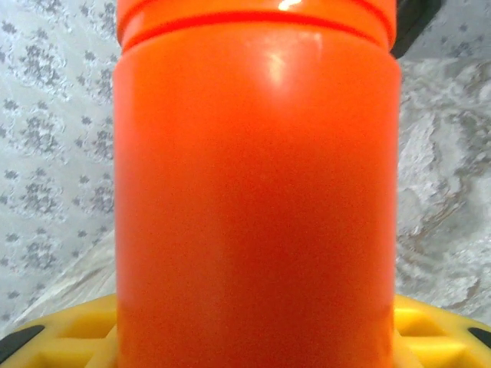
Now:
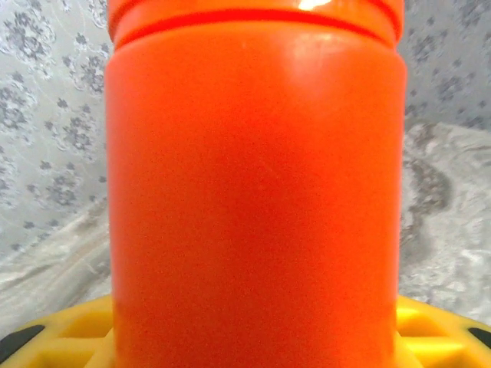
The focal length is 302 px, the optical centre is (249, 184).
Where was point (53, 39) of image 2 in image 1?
[64, 63]
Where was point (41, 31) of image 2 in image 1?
[52, 57]
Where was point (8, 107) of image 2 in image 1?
[41, 134]
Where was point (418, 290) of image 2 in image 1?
[465, 269]
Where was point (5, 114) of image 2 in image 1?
[39, 141]
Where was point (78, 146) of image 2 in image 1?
[109, 156]
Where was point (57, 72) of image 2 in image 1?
[75, 92]
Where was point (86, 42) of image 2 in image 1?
[95, 57]
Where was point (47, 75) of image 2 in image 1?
[66, 97]
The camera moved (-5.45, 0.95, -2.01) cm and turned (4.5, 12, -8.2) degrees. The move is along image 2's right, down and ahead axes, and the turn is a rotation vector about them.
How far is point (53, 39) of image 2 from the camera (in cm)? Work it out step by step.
Same point in image 1: (64, 63)
Lens distortion: small
With the camera's turn undone = (64, 63) rotated by (-4.5, -12, 8.2) degrees = (-7, 40)
Shift in x = -7 - 53 = -60 px
Pixels from centre = -7 - 249 = -256 px
Depth = (focal length · move right - pixels from centre · move ahead) / shift = (302 · (-5.45) - (-256) · (-2.01)) / (-60) = (-1645.9 - 514.56) / (-60) = -2160.46 / (-60) = 36.0 cm
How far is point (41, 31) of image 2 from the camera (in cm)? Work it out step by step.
Same point in image 1: (52, 57)
Lens distortion: small
With the camera's turn undone = (52, 57) rotated by (-4.5, -12, 8.2) degrees = (-21, 30)
Shift in x = -21 - 41 = -62 px
Pixels from centre = -21 - 249 = -270 px
Depth = (focal length · move right - pixels from centre · move ahead) / shift = (302 · (-5.45) - (-270) · (-2.01)) / (-62) = (-1645.9 - 542.7) / (-62) = -2188.6 / (-62) = 35.3 cm
